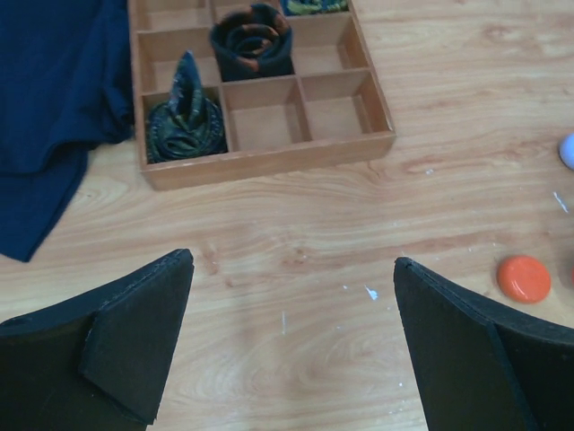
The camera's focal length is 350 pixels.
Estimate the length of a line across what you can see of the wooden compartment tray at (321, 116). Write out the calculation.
Actual span ~ 26.0 cm
Edge pixels: (134, 95), (379, 83)
Span in pixels = sqrt((379 - 134)**2 + (95 - 83)**2) = 245 px
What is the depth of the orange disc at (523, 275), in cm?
35.0
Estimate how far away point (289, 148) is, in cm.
34.9
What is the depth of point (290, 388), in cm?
32.0
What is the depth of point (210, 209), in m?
0.374
